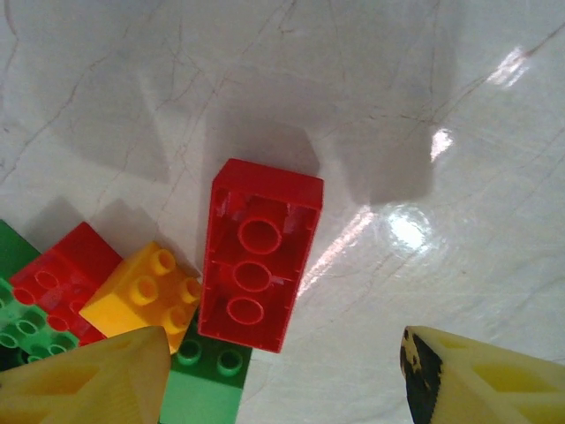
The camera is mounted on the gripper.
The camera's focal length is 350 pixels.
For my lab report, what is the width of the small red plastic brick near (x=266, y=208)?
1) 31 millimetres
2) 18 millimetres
1
